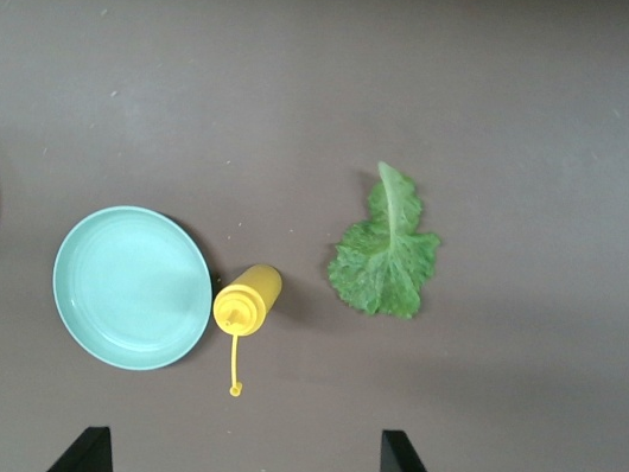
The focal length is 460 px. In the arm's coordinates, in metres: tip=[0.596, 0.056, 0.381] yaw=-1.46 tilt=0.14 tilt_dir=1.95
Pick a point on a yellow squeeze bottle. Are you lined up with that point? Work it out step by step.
Yellow squeeze bottle: pixel (245, 301)
Where the gripper would land: (311, 274)
Gap right in the image ≈ -0.049 m
Gap up in the image ≈ 0.000 m
Image right, in the arm's axes = (cos(yaw), sin(yaw)) = (cos(-1.46), sin(-1.46)) = (0.111, -0.994)
Image up, in the arm's axes = (-sin(yaw), cos(yaw)) = (0.994, 0.111)
Move = gap right × image right + gap up × image up = -0.049 × (0.111, -0.994) + 0.000 × (0.994, 0.111) = (-0.005, 0.049) m
Target = tip + move = (0.596, 0.056) + (-0.005, 0.049) = (0.591, 0.105) m
Length of the move = √((-0.005)² + 0.049²) = 0.049 m
Lined up (within 0.02 m)? 0.049 ≥ 0.02, so no
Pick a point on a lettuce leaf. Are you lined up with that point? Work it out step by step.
Lettuce leaf: pixel (379, 270)
Where the gripper would land: (311, 274)
Gap right in the image ≈ 0.075 m
Gap up in the image ≈ 0.008 m
Image right, in the arm's axes = (cos(yaw), sin(yaw)) = (cos(-1.46), sin(-1.46)) = (0.111, -0.994)
Image up, in the arm's axes = (-sin(yaw), cos(yaw)) = (0.994, 0.111)
Move = gap right × image right + gap up × image up = 0.075 × (0.111, -0.994) + 0.008 × (0.994, 0.111) = (0.016, -0.074) m
Target = tip + move = (0.596, 0.056) + (0.016, -0.074) = (0.612, -0.018) m
Length of the move = √(0.016² + (-0.074)²) = 0.076 m
Lined up (within 0.02 m)? 0.076 ≥ 0.02, so no
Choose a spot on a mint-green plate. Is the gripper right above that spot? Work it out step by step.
Mint-green plate: pixel (131, 274)
Where the gripper would land: (311, 274)
Gap right in the image ≈ -0.220 m
Gap up in the image ≈ 0.000 m
Image right, in the arm's axes = (cos(yaw), sin(yaw)) = (cos(-1.46), sin(-1.46)) = (0.111, -0.994)
Image up, in the arm's axes = (-sin(yaw), cos(yaw)) = (0.994, 0.111)
Move = gap right × image right + gap up × image up = -0.220 × (0.111, -0.994) + 0.000 × (0.994, 0.111) = (-0.024, 0.219) m
Target = tip + move = (0.596, 0.056) + (-0.024, 0.219) = (0.572, 0.275) m
Length of the move = √((-0.024)² + 0.219²) = 0.220 m
Lined up (within 0.02 m)? 0.220 ≥ 0.02, so no
